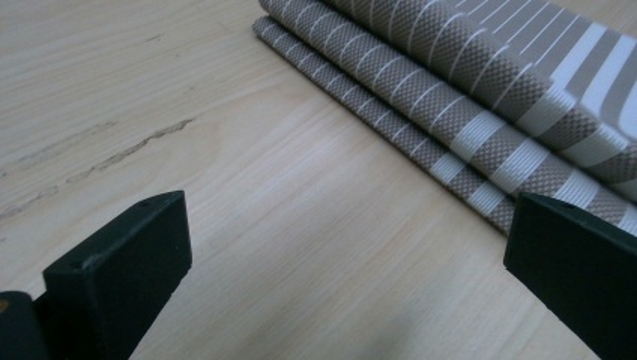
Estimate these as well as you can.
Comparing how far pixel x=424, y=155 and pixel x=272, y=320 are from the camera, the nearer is pixel x=272, y=320.
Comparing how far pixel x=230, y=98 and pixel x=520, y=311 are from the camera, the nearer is pixel x=520, y=311.
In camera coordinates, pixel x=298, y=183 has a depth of 16.3 cm.
